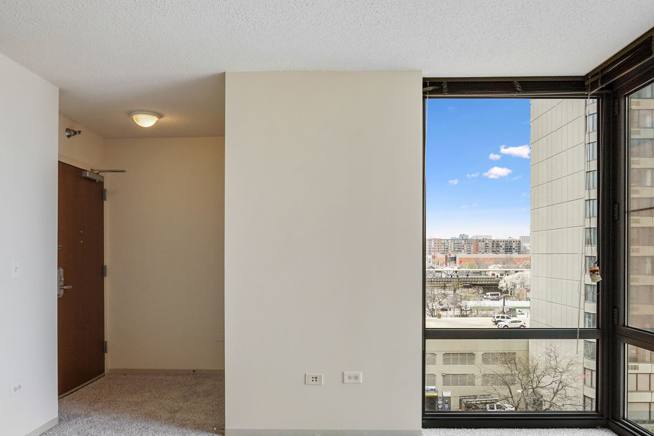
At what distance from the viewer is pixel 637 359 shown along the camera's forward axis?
11.3 ft

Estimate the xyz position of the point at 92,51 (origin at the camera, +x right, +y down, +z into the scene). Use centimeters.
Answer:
(-147, -102, 326)

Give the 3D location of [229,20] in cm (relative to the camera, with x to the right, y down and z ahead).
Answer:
(-53, -107, 288)

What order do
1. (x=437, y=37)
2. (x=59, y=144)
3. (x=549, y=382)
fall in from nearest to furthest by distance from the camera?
(x=437, y=37)
(x=549, y=382)
(x=59, y=144)

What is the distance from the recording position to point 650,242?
3.37 metres

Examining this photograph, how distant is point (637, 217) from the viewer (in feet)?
11.6

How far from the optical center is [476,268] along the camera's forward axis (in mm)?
3845

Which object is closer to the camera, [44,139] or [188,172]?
[44,139]

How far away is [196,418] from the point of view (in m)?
3.84

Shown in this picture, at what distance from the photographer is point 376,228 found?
3590 mm

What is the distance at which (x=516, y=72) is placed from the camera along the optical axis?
378cm

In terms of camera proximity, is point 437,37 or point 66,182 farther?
point 66,182

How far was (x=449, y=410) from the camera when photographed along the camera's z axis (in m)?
3.72

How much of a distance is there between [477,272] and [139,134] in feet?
12.2

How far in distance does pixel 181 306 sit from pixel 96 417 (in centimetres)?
165

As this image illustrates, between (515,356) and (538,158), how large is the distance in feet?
4.91

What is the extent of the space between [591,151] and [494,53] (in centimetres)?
116

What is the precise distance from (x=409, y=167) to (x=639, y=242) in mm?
1628

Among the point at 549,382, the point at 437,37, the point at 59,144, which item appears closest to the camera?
the point at 437,37

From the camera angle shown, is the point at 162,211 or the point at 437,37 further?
the point at 162,211

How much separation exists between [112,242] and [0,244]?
91.0 inches

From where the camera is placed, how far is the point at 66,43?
312 cm

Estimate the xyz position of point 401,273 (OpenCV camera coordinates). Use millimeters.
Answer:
(520, 397, 3567)
